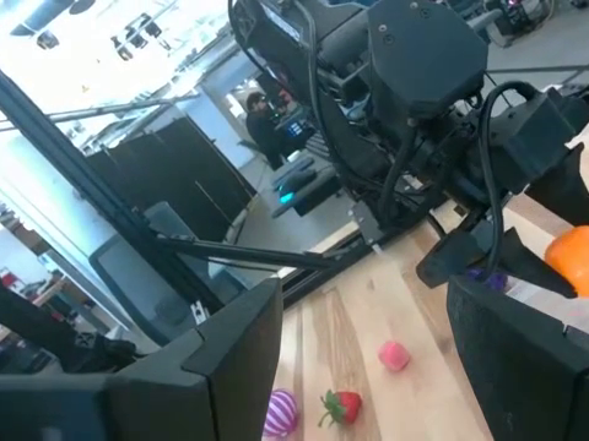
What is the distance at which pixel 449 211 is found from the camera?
622 mm

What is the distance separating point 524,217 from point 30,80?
4.326 meters

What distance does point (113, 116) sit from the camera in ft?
14.442

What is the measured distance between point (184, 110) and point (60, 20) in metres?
1.413

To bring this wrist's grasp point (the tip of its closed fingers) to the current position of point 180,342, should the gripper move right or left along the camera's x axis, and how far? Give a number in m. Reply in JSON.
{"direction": "left", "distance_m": 0.039}

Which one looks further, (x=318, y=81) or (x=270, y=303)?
(x=318, y=81)

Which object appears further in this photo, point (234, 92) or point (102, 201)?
point (234, 92)

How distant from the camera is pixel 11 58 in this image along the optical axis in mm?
3538

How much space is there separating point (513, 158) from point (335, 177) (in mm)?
824

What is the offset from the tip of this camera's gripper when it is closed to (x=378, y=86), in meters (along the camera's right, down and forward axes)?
(0.033, -0.103, 0.138)

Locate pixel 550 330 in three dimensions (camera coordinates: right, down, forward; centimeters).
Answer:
(4.6, 2.0, 6.8)

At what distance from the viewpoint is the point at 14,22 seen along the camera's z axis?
3.212m

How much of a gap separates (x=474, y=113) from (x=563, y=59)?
149.64 inches

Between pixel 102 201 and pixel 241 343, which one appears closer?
pixel 241 343

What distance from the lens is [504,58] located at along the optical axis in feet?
13.751

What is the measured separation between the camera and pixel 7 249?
3967mm

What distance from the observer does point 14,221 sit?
3.937 m

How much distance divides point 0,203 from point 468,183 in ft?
14.954

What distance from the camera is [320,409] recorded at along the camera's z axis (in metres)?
0.457

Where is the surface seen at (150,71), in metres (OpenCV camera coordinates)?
(-1.557, -1.623, 4.470)

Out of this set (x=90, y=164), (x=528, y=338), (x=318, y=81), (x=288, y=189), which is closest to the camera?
(x=528, y=338)

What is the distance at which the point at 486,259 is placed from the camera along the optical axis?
0.267m

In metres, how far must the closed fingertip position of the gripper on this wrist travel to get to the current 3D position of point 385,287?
0.482

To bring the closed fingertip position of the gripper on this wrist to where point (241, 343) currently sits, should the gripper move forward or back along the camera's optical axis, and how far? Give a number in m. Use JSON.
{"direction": "back", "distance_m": 0.036}

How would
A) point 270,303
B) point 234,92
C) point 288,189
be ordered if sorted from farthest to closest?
1. point 234,92
2. point 288,189
3. point 270,303

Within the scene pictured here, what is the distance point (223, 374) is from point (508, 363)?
0.053 meters

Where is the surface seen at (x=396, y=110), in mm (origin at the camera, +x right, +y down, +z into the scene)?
(66, -70, 249)
